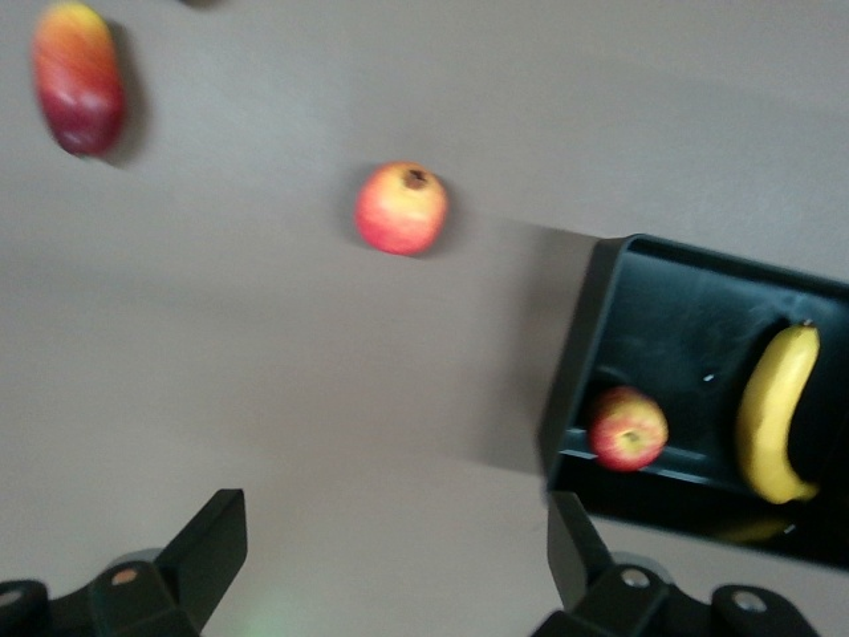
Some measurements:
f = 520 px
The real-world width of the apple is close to 3 inches.
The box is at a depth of 17 inches.
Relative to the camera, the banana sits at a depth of 19 inches.
